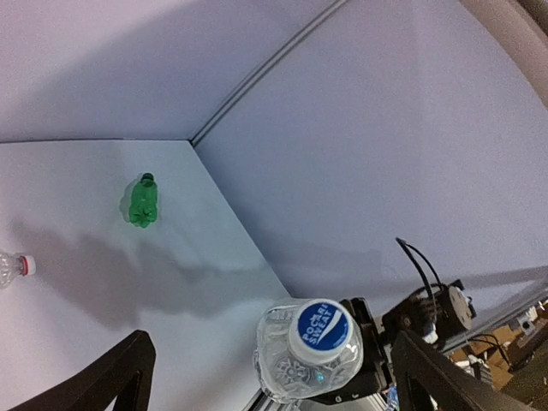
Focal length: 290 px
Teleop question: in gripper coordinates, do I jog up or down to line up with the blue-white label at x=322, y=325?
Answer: Down.
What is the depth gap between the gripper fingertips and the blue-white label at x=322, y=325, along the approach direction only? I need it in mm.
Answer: About 30 millimeters.
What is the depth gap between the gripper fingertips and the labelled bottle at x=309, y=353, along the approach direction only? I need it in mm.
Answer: About 19 millimeters.
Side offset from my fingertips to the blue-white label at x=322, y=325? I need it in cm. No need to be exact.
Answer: 2 centimeters right.
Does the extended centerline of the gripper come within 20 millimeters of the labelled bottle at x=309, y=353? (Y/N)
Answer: N.
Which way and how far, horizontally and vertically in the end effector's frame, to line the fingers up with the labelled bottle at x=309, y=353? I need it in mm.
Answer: 17 millimeters right; 28 millimeters down.
